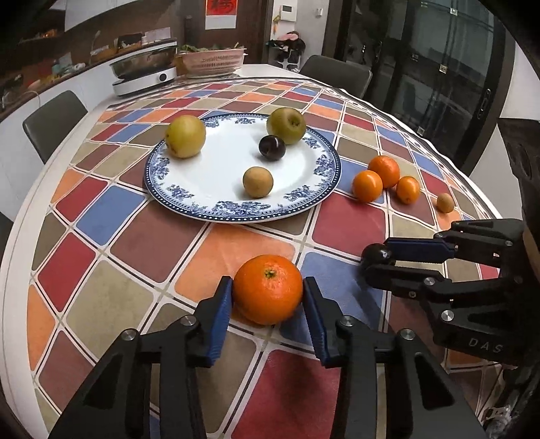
### If you read the image row by row starting at the bottom edge, which of the small tan fruit at (257, 180) or the orange at (267, 285) comes up first?
the orange

### Subtracting the camera distance of the orange at (267, 285) from that of the small tan fruit at (257, 180), is the result positive or negative?
positive

### To drag a selection box from the center of the orange at (267, 285) to the center of the small tan fruit at (257, 180) in top-origin pixel coordinates, would the y displacement be positive or negative?
negative

